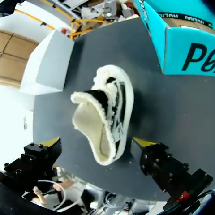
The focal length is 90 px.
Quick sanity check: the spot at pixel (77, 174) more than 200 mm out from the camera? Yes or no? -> Yes
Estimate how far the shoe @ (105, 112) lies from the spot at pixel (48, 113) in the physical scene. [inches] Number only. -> 16
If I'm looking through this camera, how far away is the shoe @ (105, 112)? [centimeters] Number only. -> 16
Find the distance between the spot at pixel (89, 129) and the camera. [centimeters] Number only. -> 22
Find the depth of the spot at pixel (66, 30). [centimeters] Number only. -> 146
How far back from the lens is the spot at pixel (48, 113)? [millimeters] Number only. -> 436
